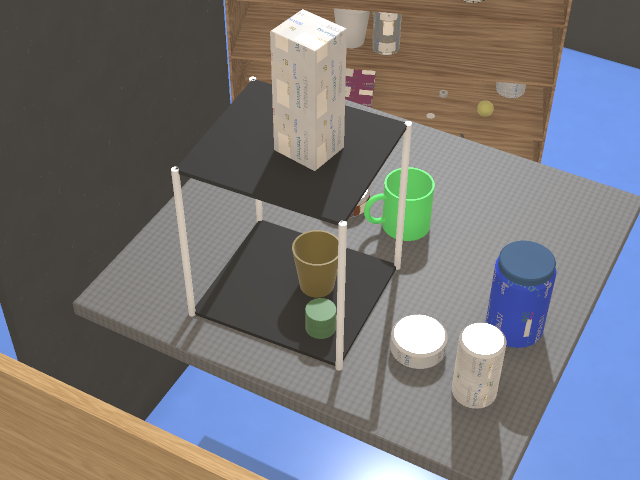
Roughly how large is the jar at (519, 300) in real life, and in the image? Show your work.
Real size ≈ 16.8 cm
Edge pixels: (511, 346), (530, 241)
Apparent size = √((530 − 511)² + (346 − 241)²) = 107 px
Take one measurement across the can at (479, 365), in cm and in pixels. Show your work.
Real size ≈ 6.4 cm
Edge pixels: (456, 361), (501, 369)
Apparent size = √((501 − 456)² + (369 − 361)²) = 46 px
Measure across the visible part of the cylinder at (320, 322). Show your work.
Real size ≈ 6.1 cm
Edge pixels: (320, 298), (320, 338)
Apparent size = 338 − 298 = 40 px
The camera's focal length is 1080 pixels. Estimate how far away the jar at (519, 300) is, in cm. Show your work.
Distance = focal length × real size / apparent size = 1080 × 16.8 / 107 = 169.6 cm
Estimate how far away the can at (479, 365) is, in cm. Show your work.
Distance = focal length × real size / apparent size = 1080 × 6.4 / 46 = 150.3 cm
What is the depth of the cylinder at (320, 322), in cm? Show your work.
Distance = focal length × real size / apparent size = 1080 × 6.1 / 40 = 164.7 cm
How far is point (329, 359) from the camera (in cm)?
162.2
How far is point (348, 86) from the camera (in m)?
2.728
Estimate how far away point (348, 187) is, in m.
1.459
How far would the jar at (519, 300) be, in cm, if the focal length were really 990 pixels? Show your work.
Distance = focal length × real size / apparent size = 990 × 16.8 / 107 = 155.4 cm
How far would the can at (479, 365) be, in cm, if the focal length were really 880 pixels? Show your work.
Distance = focal length × real size / apparent size = 880 × 6.4 / 46 = 122.4 cm
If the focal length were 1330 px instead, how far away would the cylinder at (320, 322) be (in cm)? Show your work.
Distance = focal length × real size / apparent size = 1330 × 6.1 / 40 = 202.8 cm
